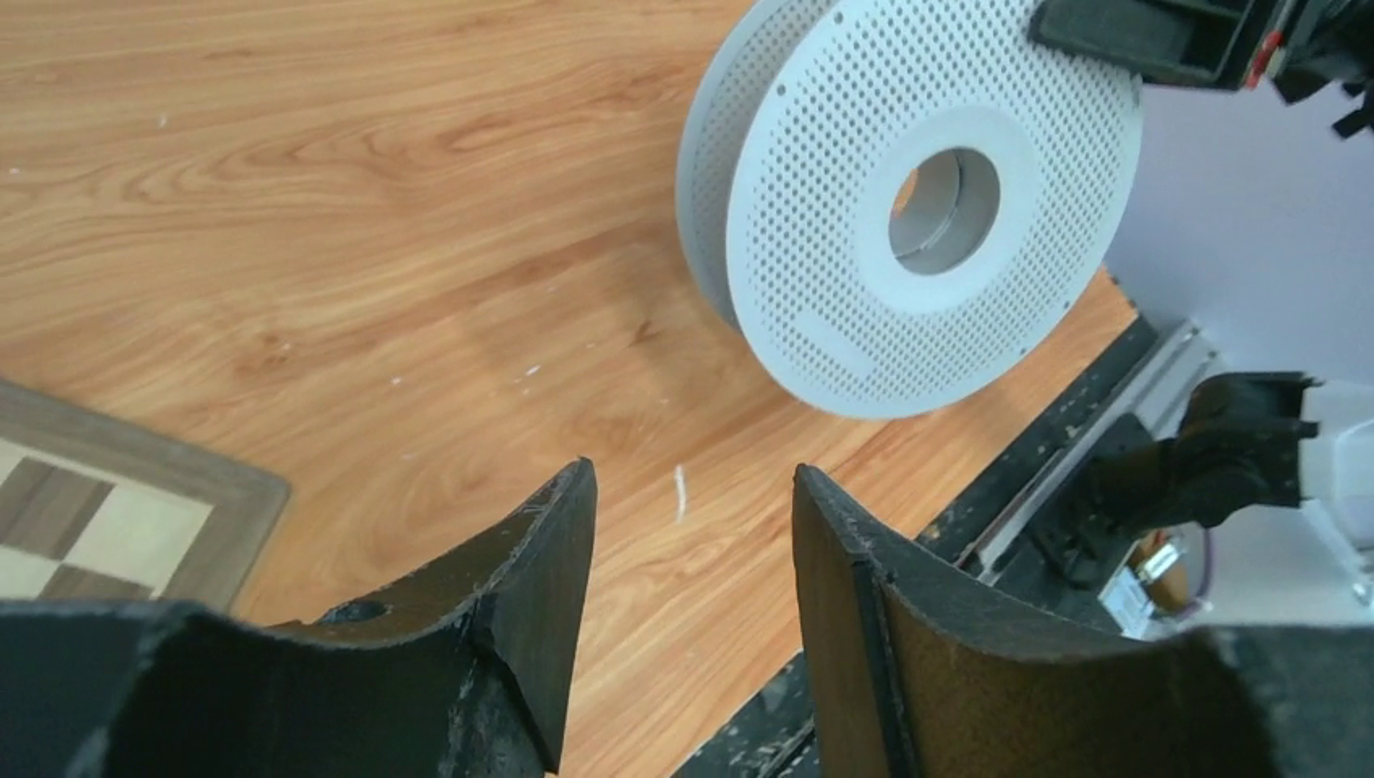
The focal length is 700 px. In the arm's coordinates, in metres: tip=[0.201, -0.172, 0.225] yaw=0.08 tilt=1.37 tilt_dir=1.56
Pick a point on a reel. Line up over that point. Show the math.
Reel: pixel (925, 213)
Going straight down, the gripper lands at: (501, 620)
Offset right in the picture ≈ 0.143 m
Offset up in the picture ≈ 0.171 m
Picture right, in the arm's axes = (cos(yaw), sin(yaw)) = (cos(0.08), sin(0.08)) = (0.997, 0.080)
Picture up, in the arm's axes = (-sin(yaw), cos(yaw)) = (-0.080, 0.997)
Move = offset right · picture right + offset up · picture up = 0.143 · (0.997, 0.080) + 0.171 · (-0.080, 0.997) = (0.129, 0.182) m
New position = tip + move = (0.201, -0.172) + (0.129, 0.182) = (0.330, 0.010) m
Distance to move = √(0.129² + 0.182²) = 0.223 m
Lined up already (within 0.02 m)? 0.223 ≥ 0.02, so no
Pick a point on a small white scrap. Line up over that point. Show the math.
Small white scrap: pixel (681, 491)
Going straight down, the gripper lands at: (501, 620)
Offset right in the picture ≈ 0.090 m
Offset up in the picture ≈ 0.076 m
Picture right, in the arm's axes = (cos(yaw), sin(yaw)) = (cos(0.08), sin(0.08)) = (0.997, 0.080)
Picture up, in the arm's axes = (-sin(yaw), cos(yaw)) = (-0.080, 0.997)
Move = offset right · picture right + offset up · picture up = 0.090 · (0.997, 0.080) + 0.076 · (-0.080, 0.997) = (0.084, 0.083) m
New position = tip + move = (0.201, -0.172) + (0.084, 0.083) = (0.285, -0.089) m
Distance to move = √(0.084² + 0.083²) = 0.118 m
Lined up already (within 0.02 m)? 0.118 ≥ 0.02, so no
